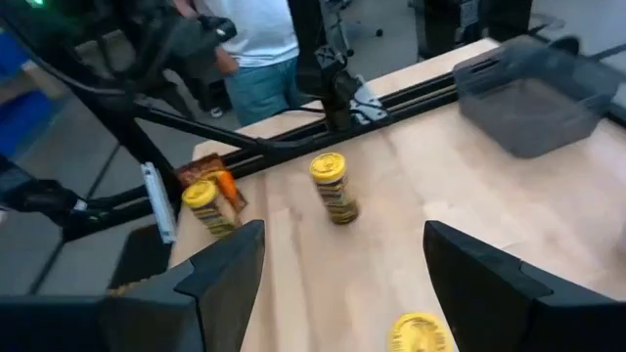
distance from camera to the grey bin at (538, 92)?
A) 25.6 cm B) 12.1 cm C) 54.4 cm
C)
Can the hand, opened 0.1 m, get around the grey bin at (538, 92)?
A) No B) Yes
A)
